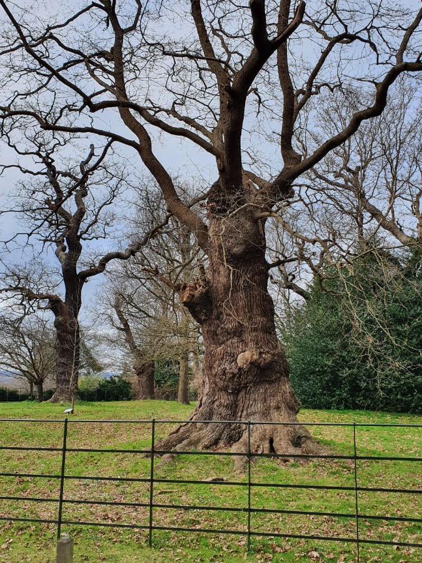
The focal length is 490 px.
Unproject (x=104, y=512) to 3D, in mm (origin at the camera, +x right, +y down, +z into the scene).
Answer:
(-1284, 2790, 5918)

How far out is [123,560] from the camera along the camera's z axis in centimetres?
461

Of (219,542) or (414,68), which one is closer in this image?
(219,542)

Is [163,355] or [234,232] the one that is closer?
[234,232]

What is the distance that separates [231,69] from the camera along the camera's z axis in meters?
9.77

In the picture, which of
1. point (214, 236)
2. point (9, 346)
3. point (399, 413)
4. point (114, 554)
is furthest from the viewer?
point (9, 346)

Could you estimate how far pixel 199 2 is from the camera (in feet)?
31.1

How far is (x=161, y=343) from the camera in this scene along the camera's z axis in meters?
20.2

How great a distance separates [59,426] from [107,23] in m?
9.62

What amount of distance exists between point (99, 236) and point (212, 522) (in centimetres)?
1740

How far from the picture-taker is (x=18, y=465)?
849 centimetres

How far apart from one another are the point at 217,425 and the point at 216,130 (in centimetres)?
604

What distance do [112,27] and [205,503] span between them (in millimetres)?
9275

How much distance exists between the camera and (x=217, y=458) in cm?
798

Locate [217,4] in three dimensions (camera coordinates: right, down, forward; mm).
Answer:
(132, -5324, 9430)

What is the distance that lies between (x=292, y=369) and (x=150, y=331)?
6062 mm

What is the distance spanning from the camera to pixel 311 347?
17.5 m

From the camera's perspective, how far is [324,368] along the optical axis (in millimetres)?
16984

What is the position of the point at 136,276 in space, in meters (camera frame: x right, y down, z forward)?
(-3.19, -0.20, 21.00)

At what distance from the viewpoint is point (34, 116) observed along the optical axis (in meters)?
10.2

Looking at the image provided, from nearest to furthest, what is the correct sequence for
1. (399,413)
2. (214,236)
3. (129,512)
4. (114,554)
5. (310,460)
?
1. (114,554)
2. (129,512)
3. (310,460)
4. (214,236)
5. (399,413)

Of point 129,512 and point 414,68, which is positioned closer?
point 129,512

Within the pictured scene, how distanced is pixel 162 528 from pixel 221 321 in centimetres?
457
